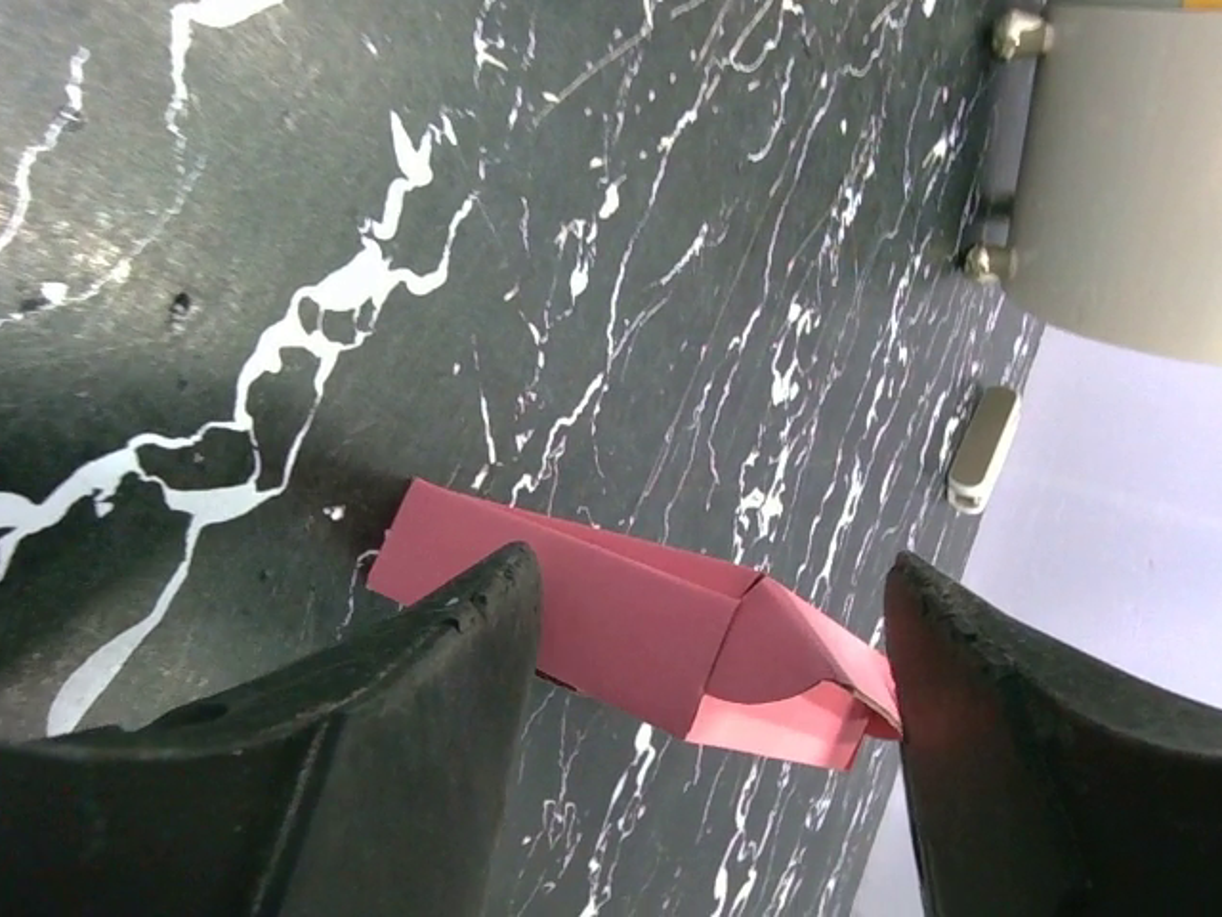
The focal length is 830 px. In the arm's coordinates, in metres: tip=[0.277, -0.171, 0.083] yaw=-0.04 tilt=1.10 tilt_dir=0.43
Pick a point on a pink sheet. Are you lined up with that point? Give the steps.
Pink sheet: pixel (686, 640)
Where the gripper would land, going straight down: (707, 564)
Offset right in the picture ≈ -0.012 m
Offset up in the picture ≈ -0.008 m
Picture right, in the arm's axes = (cos(yaw), sin(yaw)) = (cos(-0.04), sin(-0.04)) = (0.999, -0.040)
Picture up, in the arm's axes = (-sin(yaw), cos(yaw)) = (0.040, 0.999)
Move = offset right × picture right + offset up × picture up = -0.012 × (0.999, -0.040) + (-0.008) × (0.040, 0.999) = (-0.012, -0.008) m
New position = tip + move = (0.277, -0.171) + (-0.012, -0.008) = (0.265, -0.179) m
Distance to move = √((-0.012)² + (-0.008)²) = 0.014 m
Lined up (within 0.02 m)? 0.014 < 0.02, so yes
